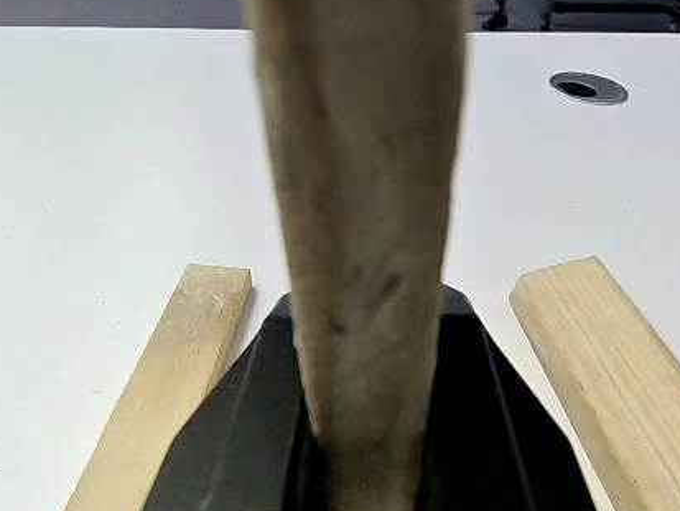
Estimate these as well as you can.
> Seen from the camera, which is farther off, pixel (601, 318) or the crossbar near (351, 145)?
pixel (601, 318)
> Does the camera see pixel (81, 84) from a shorter distance than pixel (555, 386)? (yes/no)
no
> Determine the distance from the crossbar near (351, 145) to pixel (626, 129). Measure in centimetres. Leave out the unit.
34.0
> Depth reading at pixel (7, 271) in centimetres? Leave out the unit.
21.5
